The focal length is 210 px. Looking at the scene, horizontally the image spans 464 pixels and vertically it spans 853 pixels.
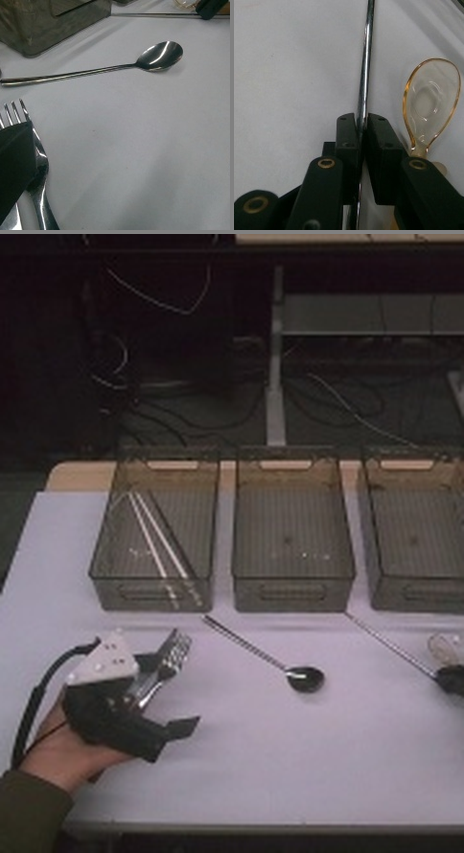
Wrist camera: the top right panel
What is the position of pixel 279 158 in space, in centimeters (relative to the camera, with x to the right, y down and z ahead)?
(-3.5, 2.2, 10.5)

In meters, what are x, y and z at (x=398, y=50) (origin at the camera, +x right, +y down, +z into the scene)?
(0.029, -0.038, 0.125)

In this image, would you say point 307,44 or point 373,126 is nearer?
point 373,126

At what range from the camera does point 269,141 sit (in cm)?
10.7

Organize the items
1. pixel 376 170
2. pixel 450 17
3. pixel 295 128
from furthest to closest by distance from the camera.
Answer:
pixel 450 17 > pixel 295 128 > pixel 376 170

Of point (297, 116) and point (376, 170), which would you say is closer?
point (376, 170)

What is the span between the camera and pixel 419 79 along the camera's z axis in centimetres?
12.1

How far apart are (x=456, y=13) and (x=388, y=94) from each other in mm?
73

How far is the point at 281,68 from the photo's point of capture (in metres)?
0.117

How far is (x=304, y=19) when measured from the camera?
0.414 feet

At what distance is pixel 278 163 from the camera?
0.341 ft

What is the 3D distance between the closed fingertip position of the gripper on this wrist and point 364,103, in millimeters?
14

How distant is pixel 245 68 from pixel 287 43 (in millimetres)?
28

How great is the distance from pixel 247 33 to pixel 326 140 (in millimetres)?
81

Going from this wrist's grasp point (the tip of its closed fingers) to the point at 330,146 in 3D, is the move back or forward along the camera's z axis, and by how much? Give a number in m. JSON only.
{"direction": "back", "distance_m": 0.029}

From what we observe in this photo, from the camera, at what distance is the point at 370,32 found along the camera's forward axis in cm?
12.6

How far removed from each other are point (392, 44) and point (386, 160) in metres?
0.080

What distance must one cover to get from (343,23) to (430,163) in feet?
0.318

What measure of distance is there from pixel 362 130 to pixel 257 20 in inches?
3.75

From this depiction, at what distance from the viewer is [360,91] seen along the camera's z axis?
117 millimetres

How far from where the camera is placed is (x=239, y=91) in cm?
11.2

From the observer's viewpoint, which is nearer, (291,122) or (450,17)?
(291,122)

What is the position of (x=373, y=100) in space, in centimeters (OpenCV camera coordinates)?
(1.3, -0.8, 11.6)

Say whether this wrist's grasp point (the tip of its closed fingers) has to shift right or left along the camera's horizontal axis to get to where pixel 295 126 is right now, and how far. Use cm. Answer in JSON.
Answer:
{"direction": "left", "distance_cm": 3.2}

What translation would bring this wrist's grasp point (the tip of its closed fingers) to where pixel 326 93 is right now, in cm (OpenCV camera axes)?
(-1.6, -1.9, 0.2)

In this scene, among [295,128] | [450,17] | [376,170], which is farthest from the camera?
[450,17]

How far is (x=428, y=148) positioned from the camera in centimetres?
11.2
